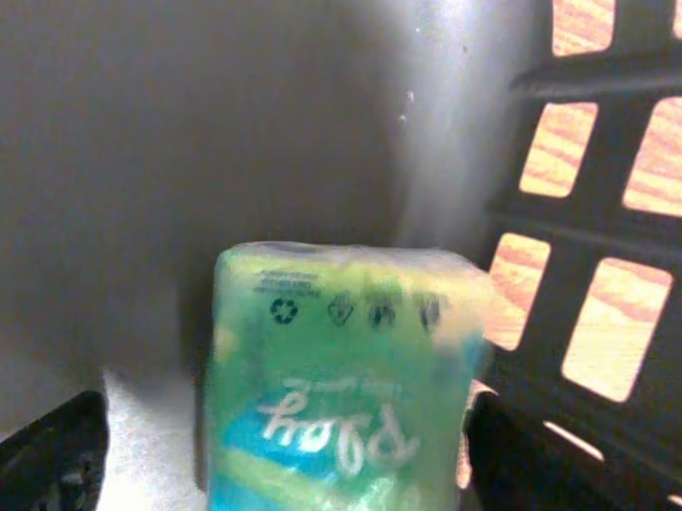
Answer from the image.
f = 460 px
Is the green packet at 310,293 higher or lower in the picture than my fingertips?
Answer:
higher
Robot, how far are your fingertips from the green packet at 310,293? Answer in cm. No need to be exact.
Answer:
roughly 3 centimetres
